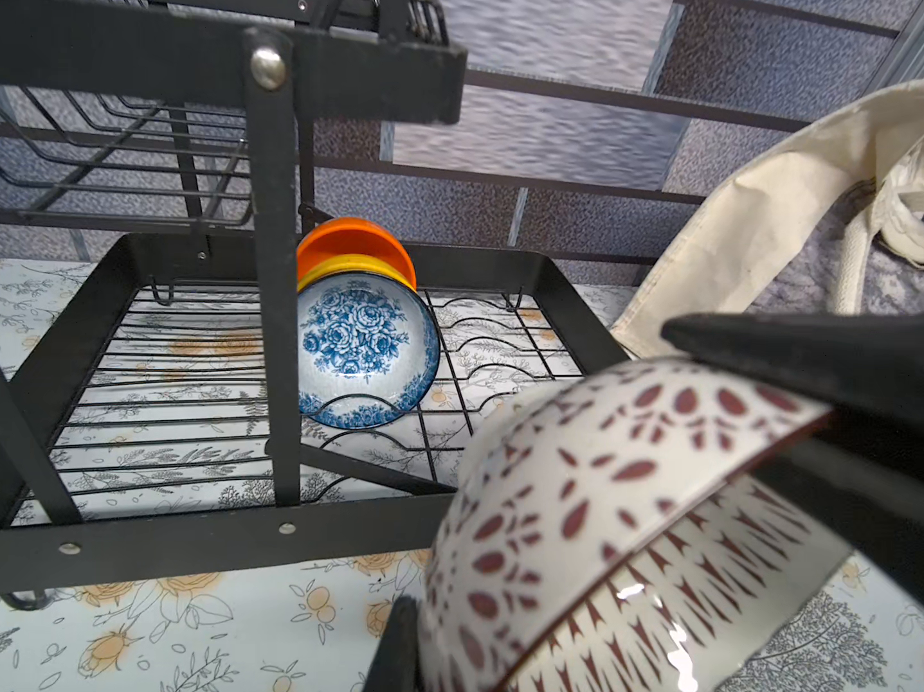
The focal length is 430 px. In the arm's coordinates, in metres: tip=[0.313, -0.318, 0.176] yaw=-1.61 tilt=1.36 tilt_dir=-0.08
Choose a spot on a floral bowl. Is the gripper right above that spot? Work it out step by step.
Floral bowl: at (360, 345)
Spot straight below the gripper: (428, 614)
Error right in the image ≈ -0.035 m
Error up in the image ≈ 0.220 m
Image right, in the arm's axes = (cos(yaw), sin(yaw)) = (cos(-1.61), sin(-1.61)) = (-0.039, -0.999)
Image up, in the arm's axes = (-sin(yaw), cos(yaw)) = (0.999, -0.039)
Move = error right × image right + error up × image up = -0.035 × (-0.039, -0.999) + 0.220 × (0.999, -0.039) = (0.221, 0.026) m
Goal = tip + move = (0.313, -0.318) + (0.221, 0.026) = (0.534, -0.292) m
Distance to move = √(0.221² + 0.026²) = 0.223 m
Lined up (within 0.02 m)? 0.223 ≥ 0.02, so no
